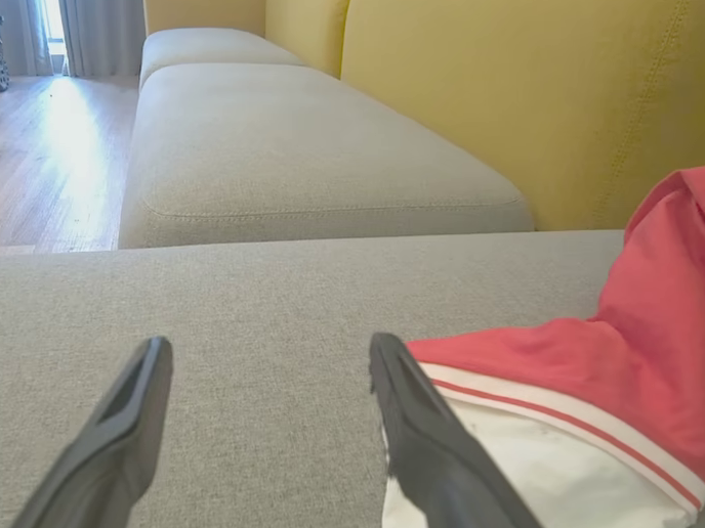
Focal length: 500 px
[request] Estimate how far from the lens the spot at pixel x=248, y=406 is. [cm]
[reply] About 25.3 cm.
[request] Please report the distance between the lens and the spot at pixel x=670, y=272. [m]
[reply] About 0.315 m.
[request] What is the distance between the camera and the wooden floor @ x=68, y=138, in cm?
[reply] About 198.1 cm.
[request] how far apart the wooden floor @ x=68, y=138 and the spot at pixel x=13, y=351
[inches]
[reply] About 81.1 in.
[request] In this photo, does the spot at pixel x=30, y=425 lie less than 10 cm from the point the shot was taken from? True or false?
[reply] False.
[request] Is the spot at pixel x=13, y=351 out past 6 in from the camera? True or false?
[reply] True.
